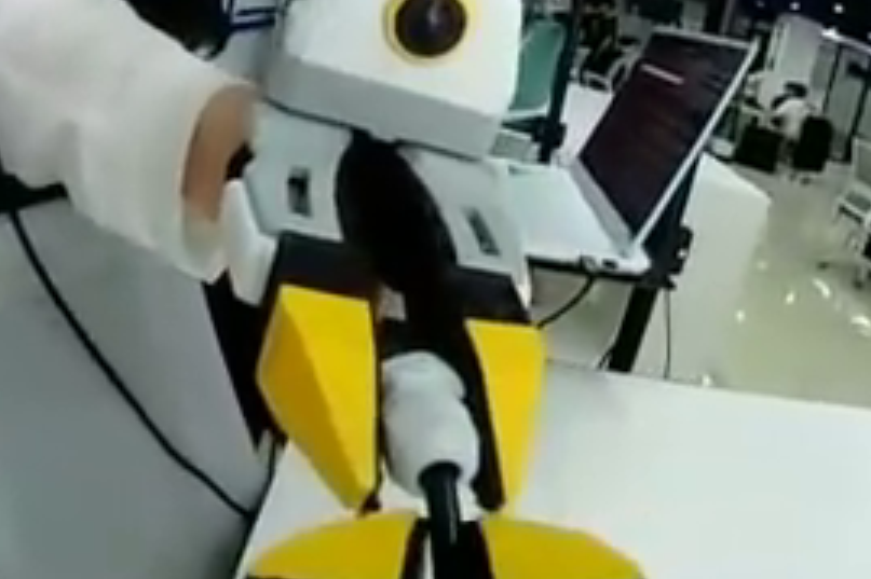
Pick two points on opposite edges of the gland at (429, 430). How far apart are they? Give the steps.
Physical size: about 2.0 cm
Opposite edges: (383, 430), (477, 430)
Apparent size = 477 - 383 = 94 px
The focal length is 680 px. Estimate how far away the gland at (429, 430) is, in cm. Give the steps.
Distance from the camera = focal length * physical size / apparent size = 680 * 2.0 / 94 = 14.5 cm
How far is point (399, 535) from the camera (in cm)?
10.0
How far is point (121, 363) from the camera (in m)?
0.35
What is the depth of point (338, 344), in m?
0.15
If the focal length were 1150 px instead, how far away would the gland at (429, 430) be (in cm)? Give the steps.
Distance from the camera = focal length * physical size / apparent size = 1150 * 2.0 / 94 = 24.5 cm
